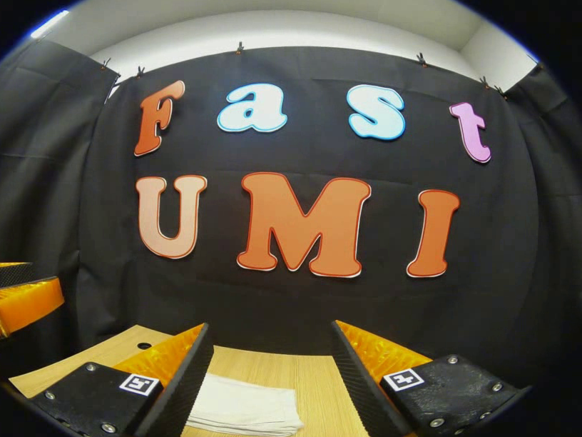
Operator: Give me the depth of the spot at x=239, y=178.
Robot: 64.6 cm.
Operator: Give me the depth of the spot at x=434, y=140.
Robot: 60.9 cm.
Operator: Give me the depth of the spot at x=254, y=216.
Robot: 63.9 cm.
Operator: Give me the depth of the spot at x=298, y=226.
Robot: 63.1 cm.
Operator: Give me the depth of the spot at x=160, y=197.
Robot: 67.4 cm.
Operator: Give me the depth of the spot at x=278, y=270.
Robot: 63.9 cm.
